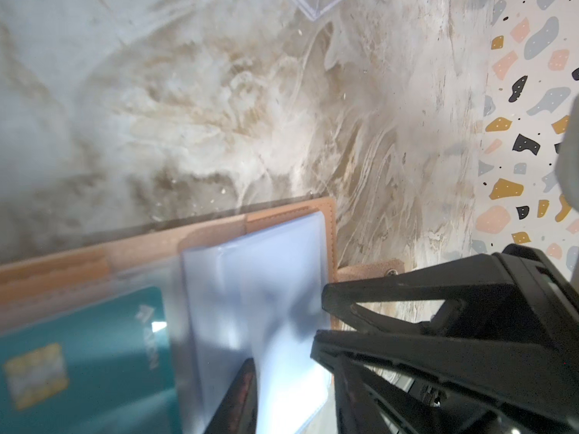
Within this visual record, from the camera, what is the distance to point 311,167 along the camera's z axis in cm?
12.7

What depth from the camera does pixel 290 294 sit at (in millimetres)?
112

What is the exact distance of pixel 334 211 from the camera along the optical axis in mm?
144

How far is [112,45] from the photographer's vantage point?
0.068 m

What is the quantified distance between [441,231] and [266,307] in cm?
30.4

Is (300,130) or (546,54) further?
(546,54)

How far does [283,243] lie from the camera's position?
10.7cm

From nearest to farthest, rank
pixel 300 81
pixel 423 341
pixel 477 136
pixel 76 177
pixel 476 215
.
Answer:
pixel 76 177 < pixel 423 341 < pixel 300 81 < pixel 477 136 < pixel 476 215

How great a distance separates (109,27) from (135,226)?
4.7 centimetres

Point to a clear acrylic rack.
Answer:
(311, 1)

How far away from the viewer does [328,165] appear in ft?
0.450

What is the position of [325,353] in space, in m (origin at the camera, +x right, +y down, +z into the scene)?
(0.015, 0.053, 0.104)

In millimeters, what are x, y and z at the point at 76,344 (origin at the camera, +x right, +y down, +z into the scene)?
(-50, 28, 61)

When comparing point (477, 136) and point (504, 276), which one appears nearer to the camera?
point (504, 276)

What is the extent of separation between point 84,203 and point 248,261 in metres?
0.049

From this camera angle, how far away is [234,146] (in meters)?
0.095

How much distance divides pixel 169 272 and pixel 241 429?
4.6 centimetres

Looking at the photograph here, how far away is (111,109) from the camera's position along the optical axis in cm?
6.9
